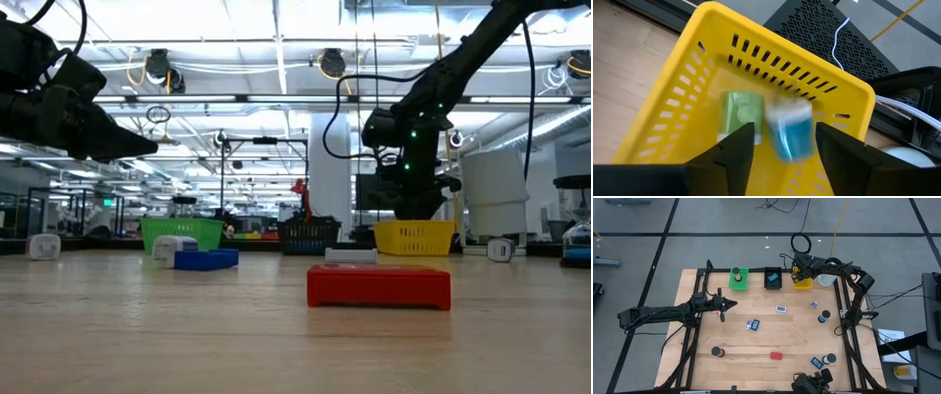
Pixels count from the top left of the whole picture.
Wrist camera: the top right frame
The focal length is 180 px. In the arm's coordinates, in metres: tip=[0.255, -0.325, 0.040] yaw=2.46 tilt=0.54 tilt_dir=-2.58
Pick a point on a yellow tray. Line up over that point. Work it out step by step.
Yellow tray: pixel (674, 103)
Where the gripper would land: (780, 128)
Gap right in the picture ≈ -0.065 m
Gap up in the picture ≈ 0.014 m
Picture right, in the arm's axes = (cos(yaw), sin(yaw)) = (cos(2.46), sin(2.46)) = (-0.777, 0.630)
Picture up, in the arm's axes = (-sin(yaw), cos(yaw)) = (-0.630, -0.777)
Move = gap right × picture right + gap up × picture up = -0.065 × (-0.777, 0.630) + 0.014 × (-0.630, -0.777) = (0.042, -0.052) m
New position = tip + move = (0.255, -0.325) + (0.042, -0.052) = (0.297, -0.377) m
Distance to move = √(0.042² + (-0.052)²) = 0.067 m
Lined up before moving (within 0.02 m)? 0.067 ≥ 0.02, so no
